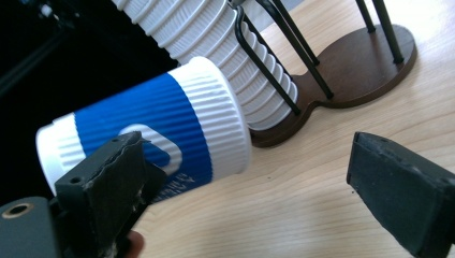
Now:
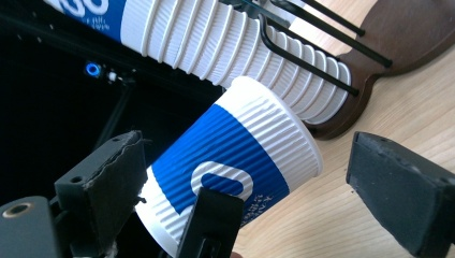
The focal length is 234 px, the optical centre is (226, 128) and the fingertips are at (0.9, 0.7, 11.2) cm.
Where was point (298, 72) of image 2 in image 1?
[257, 75]
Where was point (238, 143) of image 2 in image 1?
[179, 116]
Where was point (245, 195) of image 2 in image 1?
[169, 169]
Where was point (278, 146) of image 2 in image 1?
[216, 132]
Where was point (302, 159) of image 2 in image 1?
[233, 151]
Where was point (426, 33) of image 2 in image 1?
[364, 81]
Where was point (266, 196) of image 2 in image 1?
[190, 177]
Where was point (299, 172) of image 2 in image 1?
[227, 163]
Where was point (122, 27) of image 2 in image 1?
out of view
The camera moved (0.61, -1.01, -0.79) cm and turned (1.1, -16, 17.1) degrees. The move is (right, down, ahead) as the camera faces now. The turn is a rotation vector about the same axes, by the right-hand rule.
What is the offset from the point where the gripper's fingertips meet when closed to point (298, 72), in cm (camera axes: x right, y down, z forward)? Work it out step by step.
Same point in image 1: (257, 75)
Lens distortion: small
With the camera's turn undone = (257, 75) rotated by (-1.1, 16, -17.1) degrees = (308, 59)
Shift in y = 59 - 72 = -13 px
Pixels from centre = 59 - 128 = -69 px
Depth = (focal length * move down - pixels from centre * move ahead) / shift = (234 * (-1.01) - (-69) * (-0.79)) / (-13) = (-236.34 - 54.51) / (-13) = -290.85 / (-13) = 22.4 cm
Right of the camera = (x - centre x) * depth / focal length = (298 - 226) * 22.4 / 234 = 6.9 cm
Down from the camera = (y - centre y) * depth / focal length = (72 - 128) * 22.4 / 234 = -5.4 cm
From the fingertips = (right, down, depth) - fingertips = (6.9, -5.4, 22.4) - (0.9, 0.7, 11.2) = (6.0, -6.1, 11.2) cm
Would the fingertips close on that exact spot? no
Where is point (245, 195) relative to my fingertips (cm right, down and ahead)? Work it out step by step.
Same point in image 1: (169, 169)
Lens distortion: small
With the camera's turn undone = (169, 169) rotated by (-1.1, 16, -17.1) degrees = (249, 178)
Shift in y = 178 - 195 = -17 px
Pixels from centre = 178 - 128 = 50 px
Depth = (focal length * move down - pixels from centre * move ahead) / shift = (234 * (-1.01) - 50 * (-0.79)) / (-17) = (-236.34 - (-39.5)) / (-17) = -196.84 / (-17) = 11.6 cm
Right of the camera = (x - centre x) * depth / focal length = (245 - 226) * 11.6 / 234 = 0.9 cm
Down from the camera = (y - centre y) * depth / focal length = (195 - 128) * 11.6 / 234 = 3.3 cm
From the fingertips = (right, down, depth) - fingertips = (0.9, 3.3, 11.6) - (0.9, 0.7, 11.2) = (0.0, 2.6, 0.4) cm
Would the fingertips close on that exact spot? no
